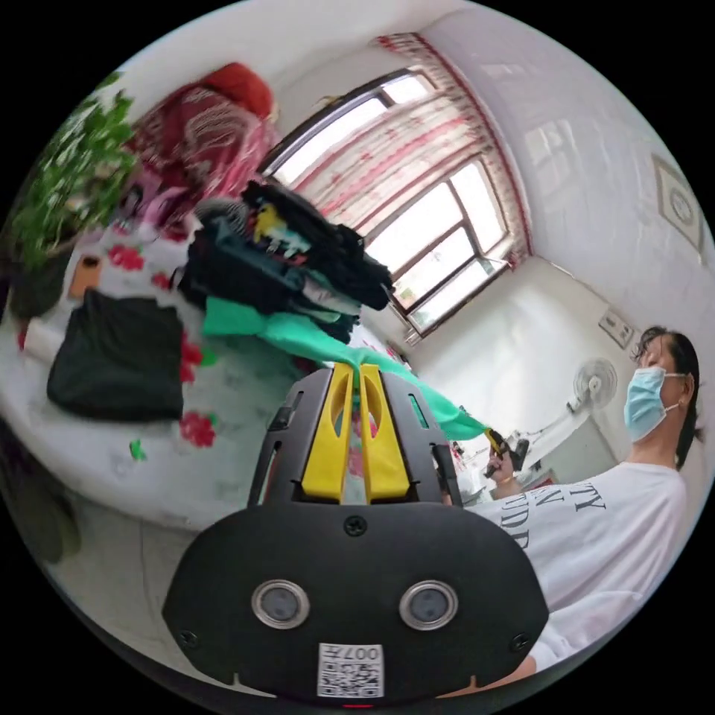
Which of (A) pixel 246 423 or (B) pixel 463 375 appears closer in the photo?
(A) pixel 246 423

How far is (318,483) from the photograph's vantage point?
0.06 m

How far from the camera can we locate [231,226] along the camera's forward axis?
0.49 metres

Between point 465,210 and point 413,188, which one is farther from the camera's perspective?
point 465,210

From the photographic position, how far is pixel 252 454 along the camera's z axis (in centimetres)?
44.8

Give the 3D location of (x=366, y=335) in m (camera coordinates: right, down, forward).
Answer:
(0.079, -0.314, 2.312)

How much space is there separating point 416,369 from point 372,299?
8.146ft

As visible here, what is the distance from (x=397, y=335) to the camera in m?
3.10

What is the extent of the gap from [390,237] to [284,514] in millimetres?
2803

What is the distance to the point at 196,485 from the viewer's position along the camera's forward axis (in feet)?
0.94

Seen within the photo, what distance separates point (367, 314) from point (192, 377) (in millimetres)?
2458

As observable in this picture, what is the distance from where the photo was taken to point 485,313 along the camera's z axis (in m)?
2.79

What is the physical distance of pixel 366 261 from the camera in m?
0.83

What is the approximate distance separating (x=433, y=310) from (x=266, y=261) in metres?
2.79

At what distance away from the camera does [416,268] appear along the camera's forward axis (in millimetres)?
2756

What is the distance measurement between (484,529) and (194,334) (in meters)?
0.72

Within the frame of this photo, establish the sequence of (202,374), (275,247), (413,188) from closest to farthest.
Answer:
(202,374)
(275,247)
(413,188)

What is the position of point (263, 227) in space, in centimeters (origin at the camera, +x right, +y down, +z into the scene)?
(-27.8, -39.3, 49.4)

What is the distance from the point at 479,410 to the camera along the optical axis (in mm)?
2471

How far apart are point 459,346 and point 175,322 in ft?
10.45

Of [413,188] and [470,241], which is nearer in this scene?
[413,188]

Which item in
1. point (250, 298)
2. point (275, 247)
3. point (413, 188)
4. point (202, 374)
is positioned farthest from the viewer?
point (413, 188)

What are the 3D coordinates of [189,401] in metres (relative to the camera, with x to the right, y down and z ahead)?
(-0.397, 0.089, 0.389)
